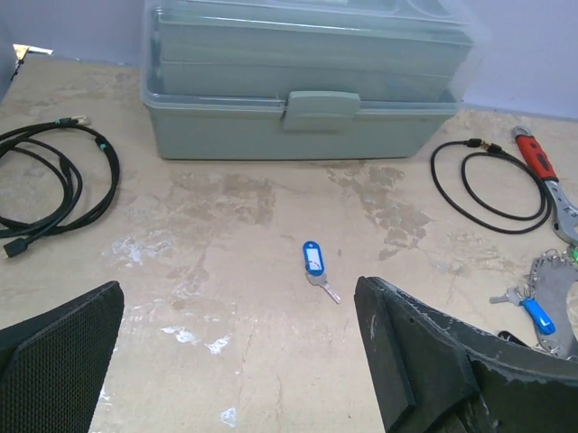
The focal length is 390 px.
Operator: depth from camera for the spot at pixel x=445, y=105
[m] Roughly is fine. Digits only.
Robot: 0.54
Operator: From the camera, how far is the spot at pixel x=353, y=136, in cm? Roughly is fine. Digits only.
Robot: 55
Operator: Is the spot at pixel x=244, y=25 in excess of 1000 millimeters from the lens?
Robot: No.
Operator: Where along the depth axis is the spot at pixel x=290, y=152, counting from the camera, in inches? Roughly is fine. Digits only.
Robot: 22
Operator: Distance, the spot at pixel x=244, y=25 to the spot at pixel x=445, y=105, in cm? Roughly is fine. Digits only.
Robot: 30
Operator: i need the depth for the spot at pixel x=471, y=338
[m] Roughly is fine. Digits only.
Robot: 0.09
